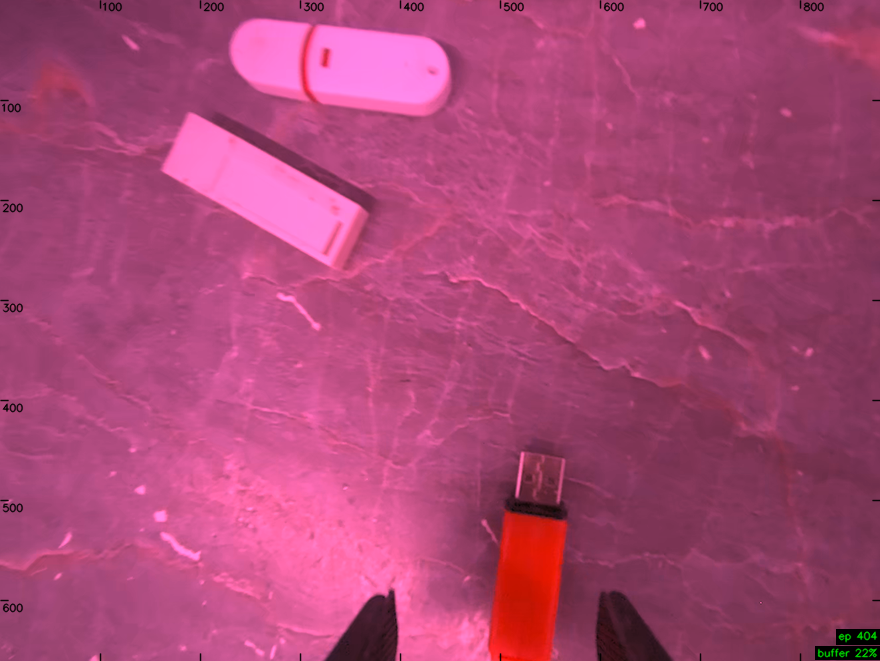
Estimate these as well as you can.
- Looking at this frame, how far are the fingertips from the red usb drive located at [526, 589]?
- About 2.5 centimetres
